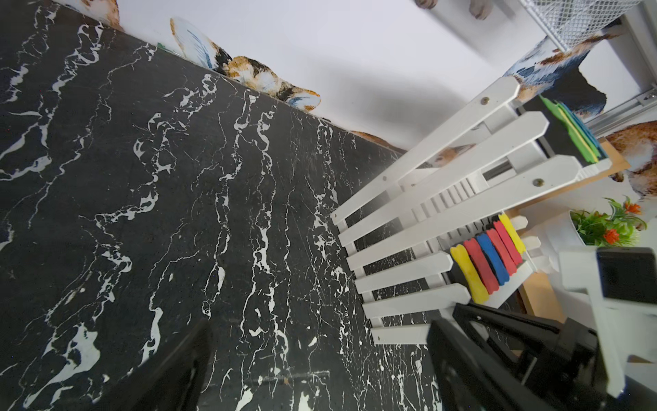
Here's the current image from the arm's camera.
Query: In the direction the gripper is pointing, how far off is the yellow eraser at (459, 253)?
A. 355 millimeters
B. 688 millimeters
C. 94 millimeters
D. 183 millimeters
Result: D
Query: By how much, and which way, is the yellow eraser at (459, 253) off to the side of the gripper?
A. left 186 millimeters
B. right 186 millimeters
Result: B
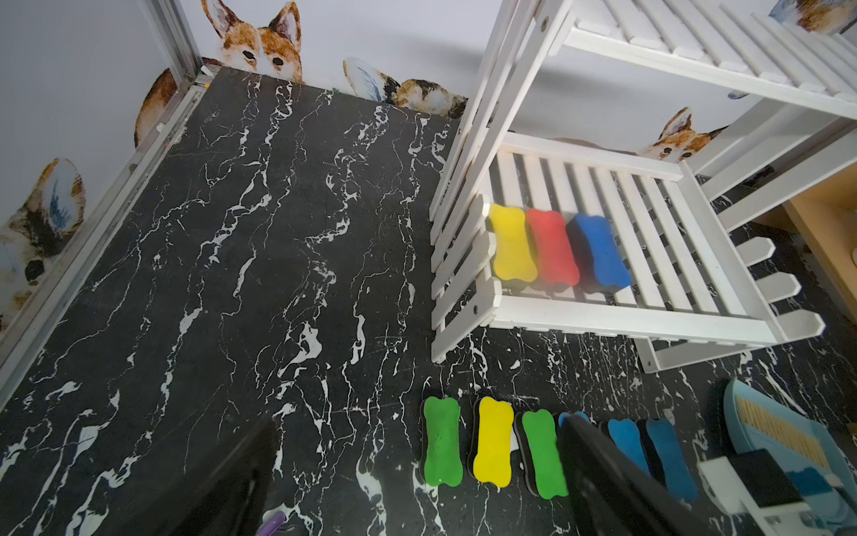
Query: In the direction the gripper is pointing, how far off is the yellow eraser at (513, 259)?
A. 154 millimeters
B. 270 millimeters
Result: A
Query: By how much, and which way, is the red foam-topped eraser at (558, 266) off to the side of the gripper?
A. left 114 millimeters
B. right 114 millimeters
Result: B
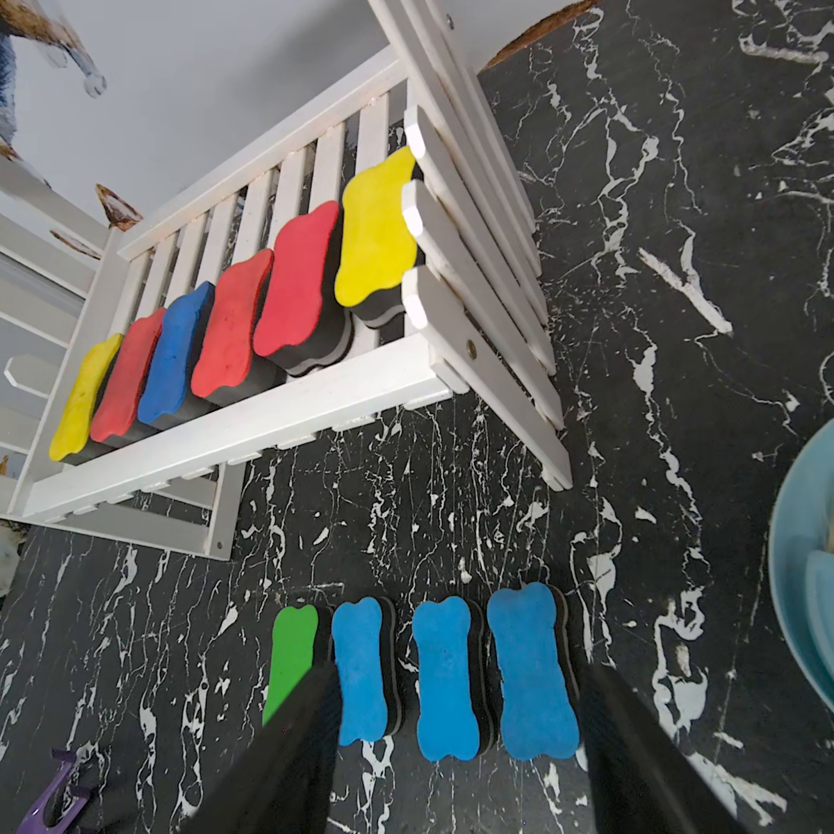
Query: In the direction the gripper is pointing, how far off is the blue eraser at (539, 728)?
A. 116 millimeters
B. 46 millimeters
C. 73 millimeters
Result: C
Query: By how much, and which way, is the blue eraser at (539, 728) off to the side of the gripper?
A. right 35 millimeters
B. left 35 millimeters
Result: A
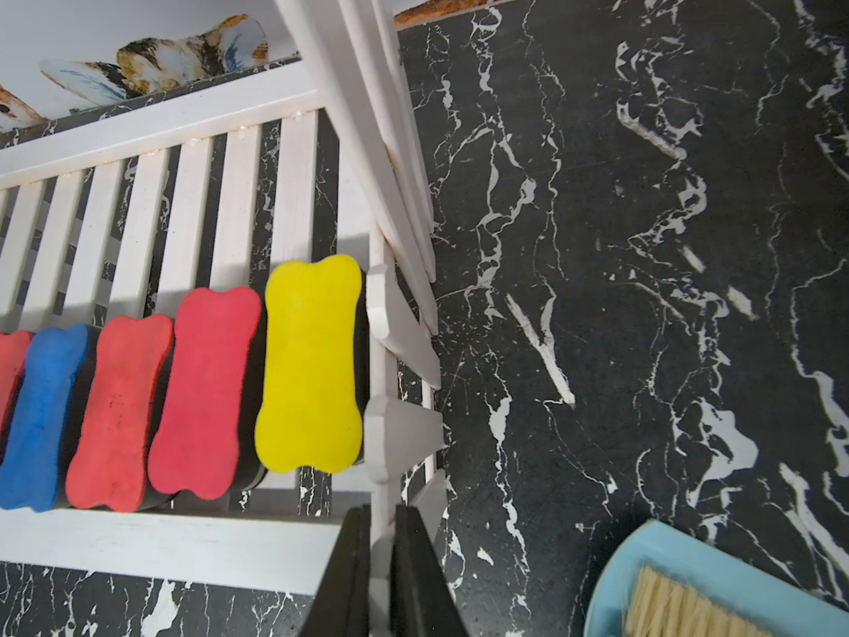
Query: In the direction the gripper is pointing, how far off is the yellow eraser at (309, 419)?
A. 18 millimeters
B. 63 millimeters
C. 34 millimeters
Result: C
Query: By how much, and which way, is the blue eraser at (59, 361) off to the side of the gripper?
A. right 143 millimeters
B. left 143 millimeters
Result: B
